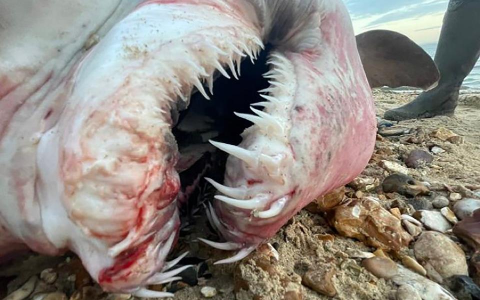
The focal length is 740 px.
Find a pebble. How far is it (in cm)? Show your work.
Position in the image: (440, 254)
Edges: (418, 239), (468, 272)
Apparent span = sqrt((468 - 418)**2 + (272 - 239)**2) = 60 px
Real span ~ 4.0 cm
Depth = focal length * real span / apparent span = 740 * 4.0 / 60 = 49.3 cm
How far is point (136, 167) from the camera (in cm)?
36.2
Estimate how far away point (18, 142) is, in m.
0.400
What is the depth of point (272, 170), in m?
0.396
